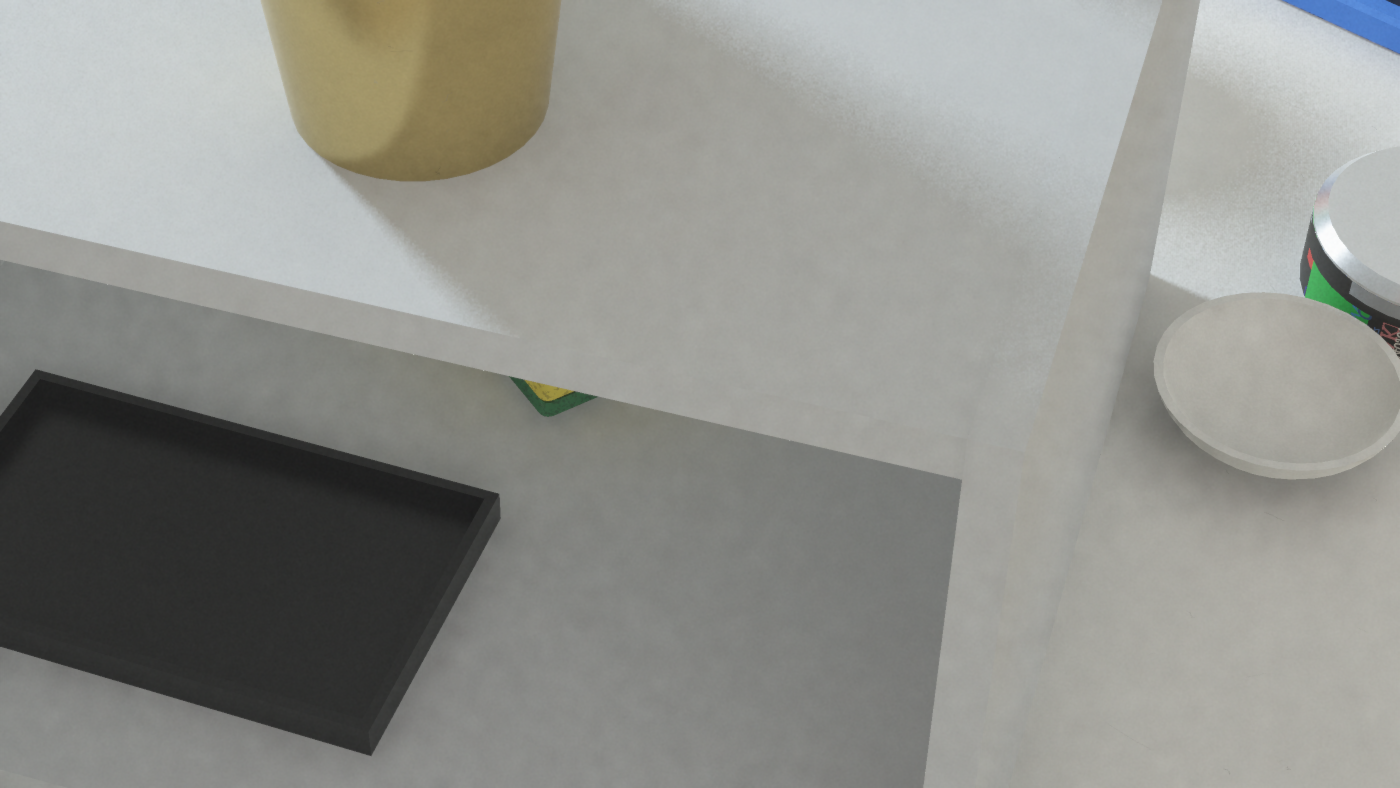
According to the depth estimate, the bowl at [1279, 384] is 86.4 cm from the camera.
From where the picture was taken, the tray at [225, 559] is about 78.7 cm away.
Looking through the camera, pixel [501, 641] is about 77.1 cm away.
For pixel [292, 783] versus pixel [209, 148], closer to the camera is pixel [209, 148].
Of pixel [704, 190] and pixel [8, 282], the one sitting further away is pixel [8, 282].
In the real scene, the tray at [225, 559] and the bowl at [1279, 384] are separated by 33.9 cm, point to point.
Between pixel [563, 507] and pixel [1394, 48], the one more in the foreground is pixel [563, 507].
